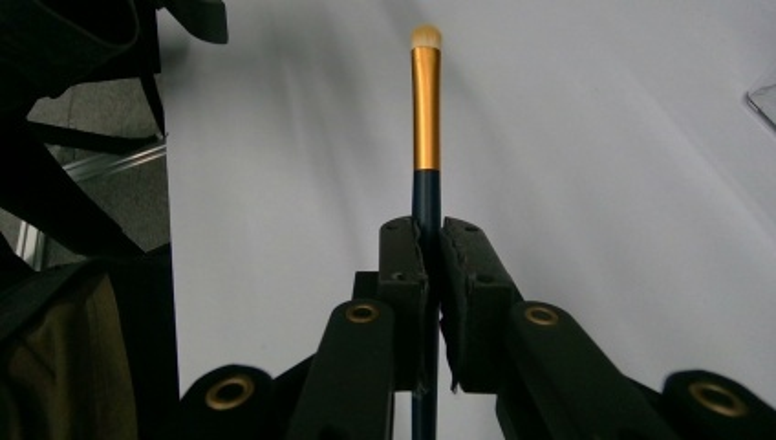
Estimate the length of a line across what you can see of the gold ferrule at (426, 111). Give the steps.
Physical size ≈ 2.7 cm
Opposite edges: (426, 48), (426, 167)
Apparent size = 167 − 48 = 119 px
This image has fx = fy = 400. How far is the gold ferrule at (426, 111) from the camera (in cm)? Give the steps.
Distance from the camera = focal length × physical size / apparent size = 400 × 2.7 / 119 = 9.1 cm
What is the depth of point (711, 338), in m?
0.160
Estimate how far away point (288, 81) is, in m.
0.273
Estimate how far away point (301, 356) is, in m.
0.187
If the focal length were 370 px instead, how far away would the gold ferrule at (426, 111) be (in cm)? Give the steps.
Distance from the camera = focal length × physical size / apparent size = 370 × 2.7 / 119 = 8.4 cm
